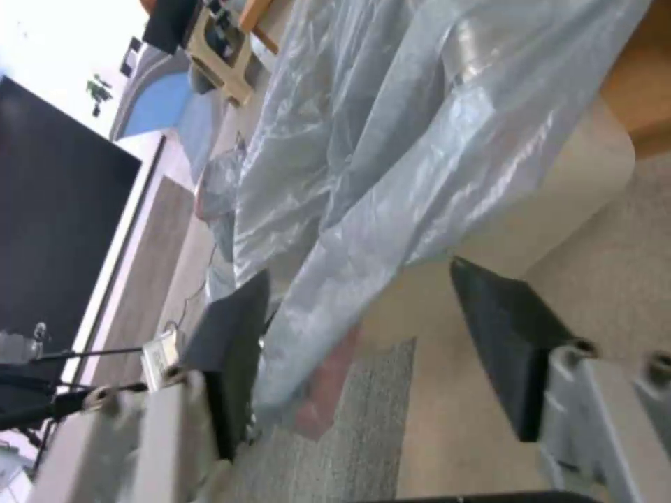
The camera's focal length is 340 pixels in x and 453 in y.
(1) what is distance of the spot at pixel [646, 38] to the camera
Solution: That's 408 millimetres.
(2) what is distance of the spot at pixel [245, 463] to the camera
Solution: That's 886 millimetres.
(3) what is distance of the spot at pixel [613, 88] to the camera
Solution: That's 420 millimetres.
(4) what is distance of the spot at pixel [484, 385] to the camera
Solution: That's 481 millimetres.
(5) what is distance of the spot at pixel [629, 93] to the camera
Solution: That's 407 millimetres.
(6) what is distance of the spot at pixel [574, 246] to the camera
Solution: That's 462 millimetres.
